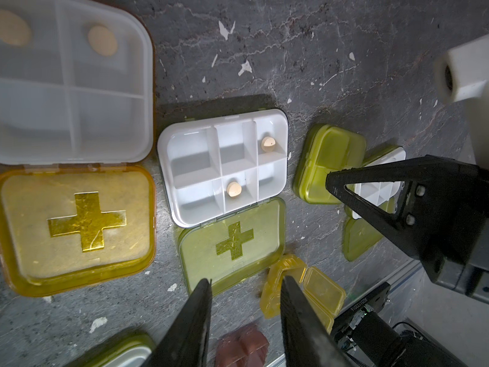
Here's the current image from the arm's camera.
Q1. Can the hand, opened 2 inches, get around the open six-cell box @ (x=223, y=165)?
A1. no

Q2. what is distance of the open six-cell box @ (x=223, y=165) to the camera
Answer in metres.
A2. 0.138 metres

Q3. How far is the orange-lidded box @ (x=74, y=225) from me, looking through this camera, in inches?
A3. 4.6 inches

